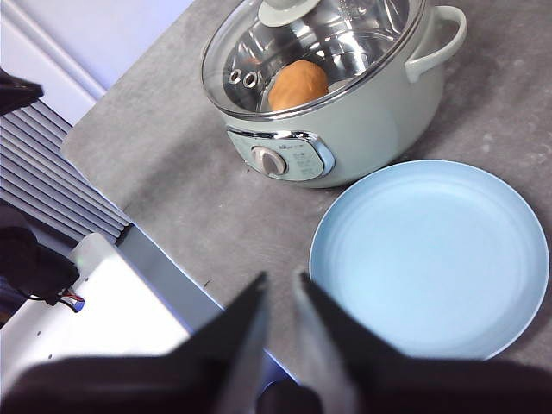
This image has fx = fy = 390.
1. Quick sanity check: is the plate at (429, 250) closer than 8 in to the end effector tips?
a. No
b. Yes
a.
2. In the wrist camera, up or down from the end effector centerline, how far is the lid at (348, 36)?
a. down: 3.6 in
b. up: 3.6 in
b.
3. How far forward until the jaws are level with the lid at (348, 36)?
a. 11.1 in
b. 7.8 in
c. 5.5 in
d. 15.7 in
d.
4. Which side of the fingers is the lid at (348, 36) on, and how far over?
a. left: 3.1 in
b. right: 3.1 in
b.
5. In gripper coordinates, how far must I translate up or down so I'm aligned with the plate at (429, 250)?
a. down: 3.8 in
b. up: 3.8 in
a.
